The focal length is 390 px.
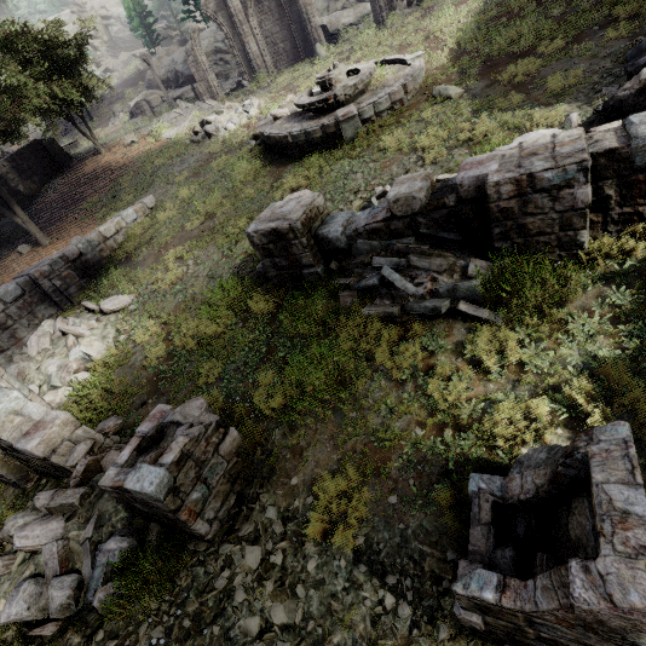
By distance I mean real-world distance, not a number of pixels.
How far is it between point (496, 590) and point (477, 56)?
48.8ft

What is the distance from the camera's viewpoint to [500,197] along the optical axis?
18.8 feet

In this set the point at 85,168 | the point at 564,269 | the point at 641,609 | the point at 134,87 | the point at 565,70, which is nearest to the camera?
the point at 641,609

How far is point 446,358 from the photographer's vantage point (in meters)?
5.81

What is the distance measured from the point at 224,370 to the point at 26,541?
3.95m

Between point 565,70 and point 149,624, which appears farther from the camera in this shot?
point 565,70

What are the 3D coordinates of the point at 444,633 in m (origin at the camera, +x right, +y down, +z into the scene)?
(1.21, 3.09, 3.73)

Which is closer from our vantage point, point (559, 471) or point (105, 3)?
point (559, 471)

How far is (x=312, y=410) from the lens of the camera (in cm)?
620

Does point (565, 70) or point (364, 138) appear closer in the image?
point (565, 70)

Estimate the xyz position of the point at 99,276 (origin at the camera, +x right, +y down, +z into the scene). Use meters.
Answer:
(-7.92, -1.63, 14.09)

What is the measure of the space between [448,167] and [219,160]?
10.9 metres

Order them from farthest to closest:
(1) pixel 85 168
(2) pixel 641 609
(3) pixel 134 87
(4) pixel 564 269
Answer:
(3) pixel 134 87 > (1) pixel 85 168 > (4) pixel 564 269 > (2) pixel 641 609

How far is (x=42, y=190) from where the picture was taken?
2629cm

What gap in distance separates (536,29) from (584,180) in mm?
10068

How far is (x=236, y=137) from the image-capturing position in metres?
18.4

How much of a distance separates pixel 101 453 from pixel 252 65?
83.1ft

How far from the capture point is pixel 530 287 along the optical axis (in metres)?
5.45

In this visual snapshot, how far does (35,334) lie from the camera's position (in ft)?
37.0

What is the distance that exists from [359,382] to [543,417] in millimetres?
2535

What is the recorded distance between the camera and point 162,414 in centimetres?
592

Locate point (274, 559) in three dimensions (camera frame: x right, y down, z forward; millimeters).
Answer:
(-605, 2969, 4791)

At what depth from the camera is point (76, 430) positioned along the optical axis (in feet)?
23.8
